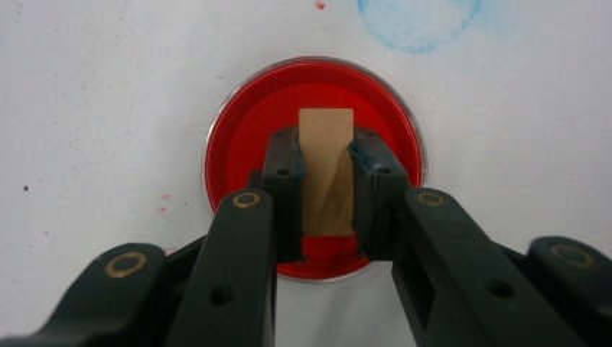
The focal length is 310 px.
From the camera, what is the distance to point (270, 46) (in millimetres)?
124

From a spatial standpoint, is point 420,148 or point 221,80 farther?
point 221,80

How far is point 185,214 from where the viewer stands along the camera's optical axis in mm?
130

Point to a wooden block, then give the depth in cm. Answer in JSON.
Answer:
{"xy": [326, 169], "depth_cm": 9.4}

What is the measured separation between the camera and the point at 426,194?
0.244 ft

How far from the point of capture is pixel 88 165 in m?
0.134

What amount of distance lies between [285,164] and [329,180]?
0.069 ft

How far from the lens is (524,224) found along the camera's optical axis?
11.6 cm

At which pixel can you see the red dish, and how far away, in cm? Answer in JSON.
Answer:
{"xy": [238, 136], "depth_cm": 11.4}

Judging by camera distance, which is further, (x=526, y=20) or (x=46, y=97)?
(x=46, y=97)

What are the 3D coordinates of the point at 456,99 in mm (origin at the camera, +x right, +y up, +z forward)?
(57, 28, 118)

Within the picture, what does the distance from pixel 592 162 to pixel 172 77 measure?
16.4 centimetres

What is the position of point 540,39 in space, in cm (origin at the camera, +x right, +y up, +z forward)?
(8.6, 4.9, 11.4)

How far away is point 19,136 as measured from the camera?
0.137 meters

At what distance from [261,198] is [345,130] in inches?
1.44

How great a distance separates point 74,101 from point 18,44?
0.119ft

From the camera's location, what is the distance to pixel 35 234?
13.7cm

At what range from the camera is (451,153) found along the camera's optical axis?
0.387 feet
